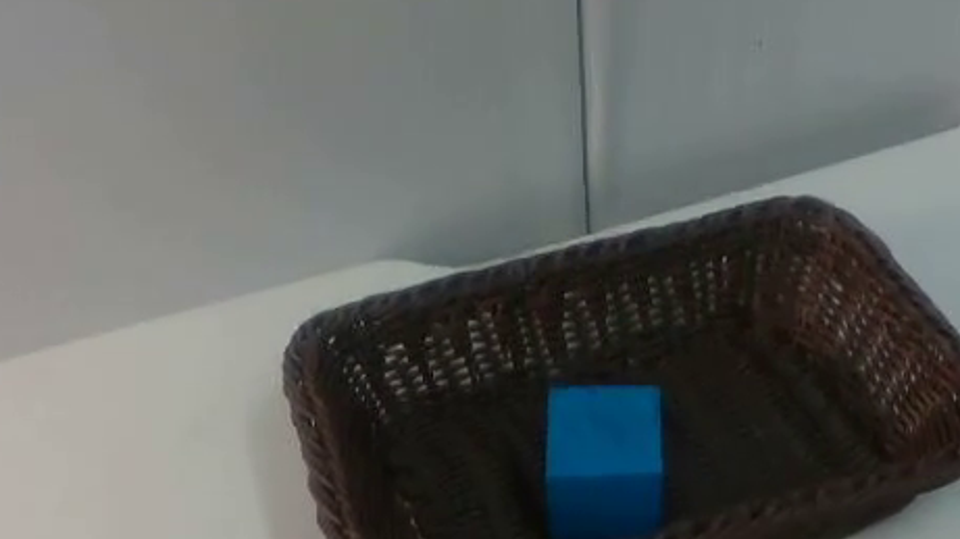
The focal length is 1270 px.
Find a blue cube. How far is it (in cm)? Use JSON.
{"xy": [604, 427], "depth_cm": 54.6}
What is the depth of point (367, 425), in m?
0.60
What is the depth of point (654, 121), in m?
0.76
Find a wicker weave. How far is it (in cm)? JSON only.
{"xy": [825, 400], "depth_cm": 63.0}
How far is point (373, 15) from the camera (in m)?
0.63
